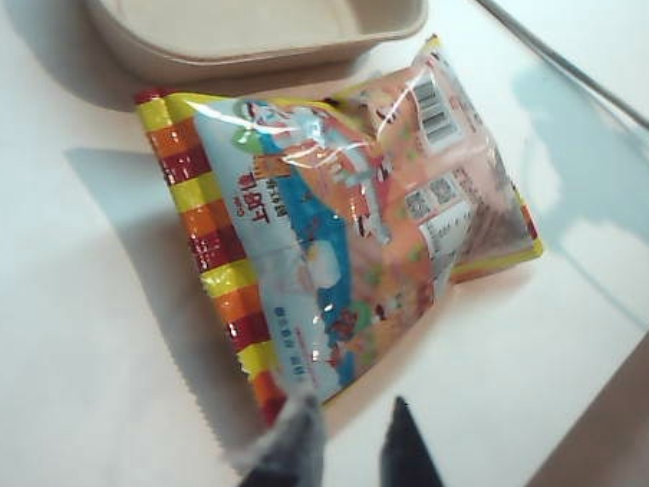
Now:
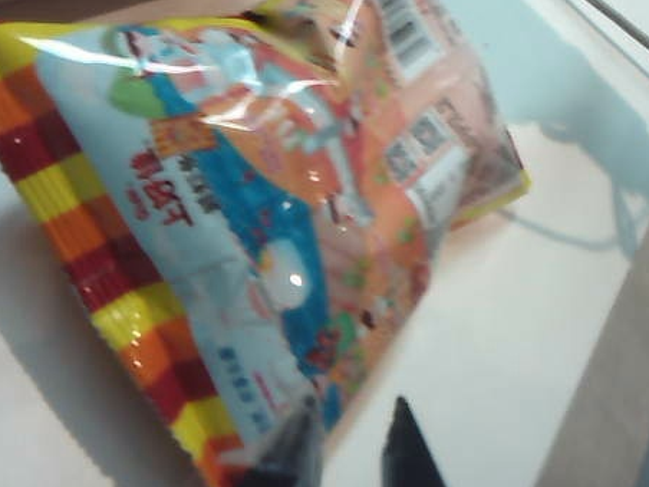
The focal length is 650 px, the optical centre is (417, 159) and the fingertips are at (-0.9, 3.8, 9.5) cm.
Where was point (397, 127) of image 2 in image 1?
[419, 181]
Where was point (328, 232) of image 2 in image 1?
[356, 241]
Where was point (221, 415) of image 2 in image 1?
[271, 354]
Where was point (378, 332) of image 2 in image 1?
[388, 324]
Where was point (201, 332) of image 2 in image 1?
[266, 294]
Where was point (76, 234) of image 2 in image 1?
[200, 222]
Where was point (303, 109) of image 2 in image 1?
[349, 159]
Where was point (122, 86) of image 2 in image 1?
[241, 134]
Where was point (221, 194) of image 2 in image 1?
[289, 205]
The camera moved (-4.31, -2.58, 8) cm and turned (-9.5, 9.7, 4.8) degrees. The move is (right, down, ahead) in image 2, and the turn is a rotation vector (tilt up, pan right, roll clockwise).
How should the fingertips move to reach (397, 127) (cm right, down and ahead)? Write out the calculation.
Match in image 1: (419, 181)
Lens distortion: small
Without the rotation = (419, 181) rotated by (9.5, -9.7, -4.8) degrees = (305, 77)
Shift in x = 305 - 397 = -92 px
Pixels from centre = 305 - 417 = -112 px
Depth = (focal length × move right - pixels from centre × move ahead) / shift = (650 × (-4.31) - (-112) × 8) / (-92) = (-2801.5 - (-896)) / (-92) = -1905.5 / (-92) = 20.7 cm
Right of the camera = (x - centre x) × depth / focal length = (397 - 417) × 20.7 / 650 = -0.6 cm
Down from the camera = (y - centre y) × depth / focal length = (127 - 159) × 20.7 / 650 = -1.0 cm
Offset = (right, down, depth) - fingertips = (-0.6, -1.0, 20.7) - (-0.9, 3.8, 9.5) = (0.3, -4.8, 11.2) cm
Between the fingers? no
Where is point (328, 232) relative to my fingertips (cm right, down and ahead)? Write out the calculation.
Match in image 1: (356, 241)
Lens distortion: small
Without the rotation = (356, 241) rotated by (9.5, -9.7, -4.8) degrees = (246, 143)
Shift in y = 143 - 232 = -89 px
Pixels from centre = 143 - 159 = -16 px
Depth = (focal length × move down - pixels from centre × move ahead) / shift = (650 × (-2.58) - (-16) × 8) / (-89) = (-1677 - (-128)) / (-89) = -1549 / (-89) = 17.4 cm
Right of the camera = (x - centre x) × depth / focal length = (328 - 417) × 17.4 / 650 = -2.4 cm
Down from the camera = (y - centre y) × depth / focal length = (232 - 159) × 17.4 / 650 = 2.0 cm
Offset = (right, down, depth) - fingertips = (-2.4, 2.0, 17.4) - (-0.9, 3.8, 9.5) = (-1.5, -1.8, 7.9) cm
Between the fingers? no
